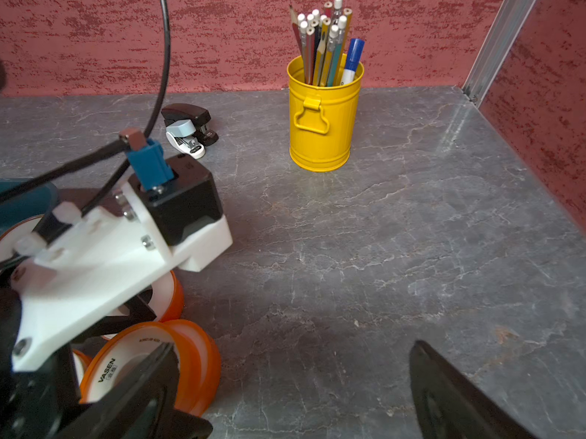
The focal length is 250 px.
Depth to the orange roll located at (x=193, y=363), please. [mm] Roughly is fine. Answer in JSON. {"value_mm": 181}
Can you measure the surface at (x=584, y=277) to the orange roll located at (x=193, y=363)? [mm] Roughly is fine. Answer in JSON. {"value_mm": 377}
Estimate the camera's range to the black-and-white stapler located at (x=189, y=128). [mm] Roughly is fine. Answer in JSON. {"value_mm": 351}
What's the 3D distance the surface at (x=418, y=149) to the yellow pen cup located at (x=323, y=113)? [mm] Roughly is fine. Answer in JSON. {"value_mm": 184}
